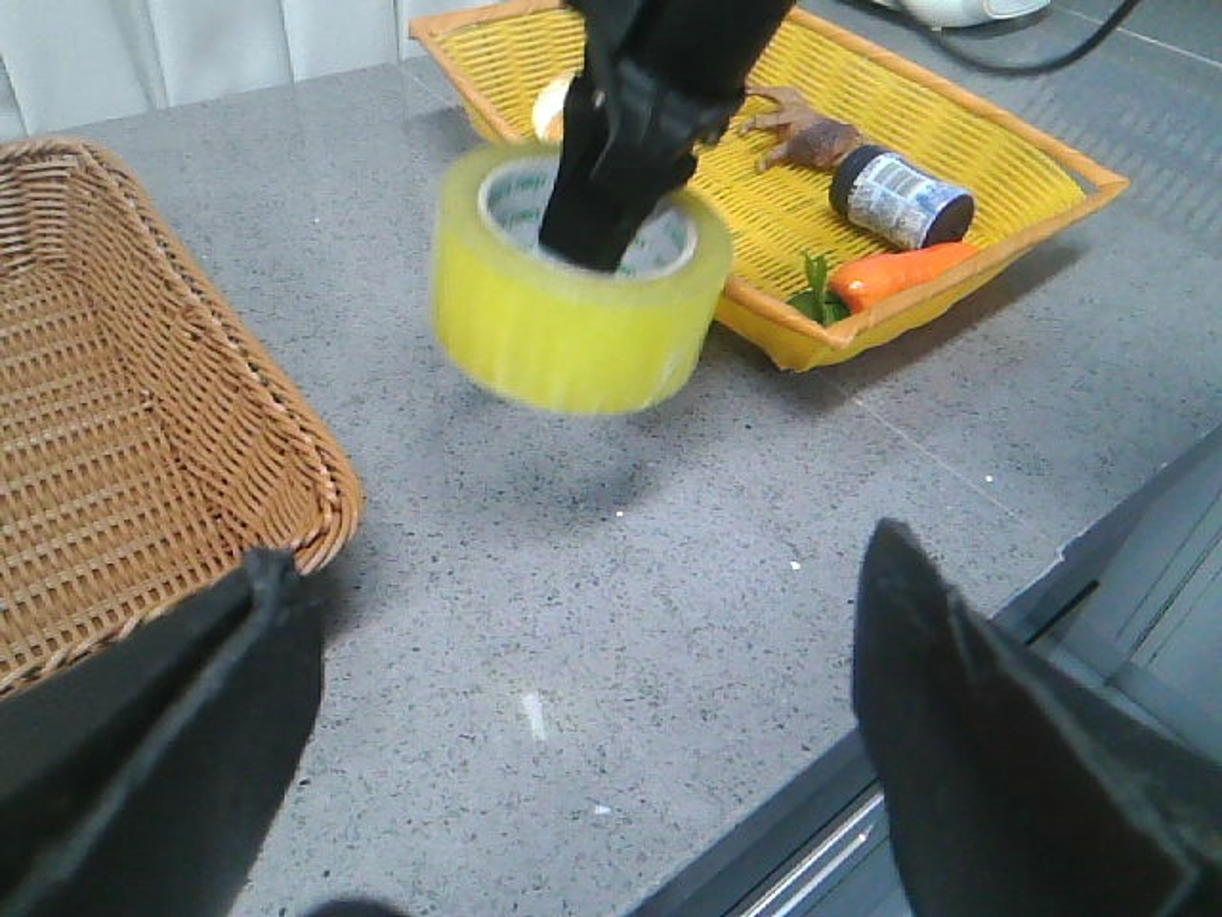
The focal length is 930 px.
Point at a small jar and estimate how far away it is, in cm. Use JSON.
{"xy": [884, 195], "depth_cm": 57.3}
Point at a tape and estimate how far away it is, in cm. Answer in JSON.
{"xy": [558, 335], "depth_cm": 31.2}
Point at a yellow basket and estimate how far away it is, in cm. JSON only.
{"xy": [503, 52], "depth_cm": 66.1}
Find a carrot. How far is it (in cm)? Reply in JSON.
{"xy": [863, 281], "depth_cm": 49.6}
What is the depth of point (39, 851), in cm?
6.3
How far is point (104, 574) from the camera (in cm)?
36.1
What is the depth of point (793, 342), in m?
0.45
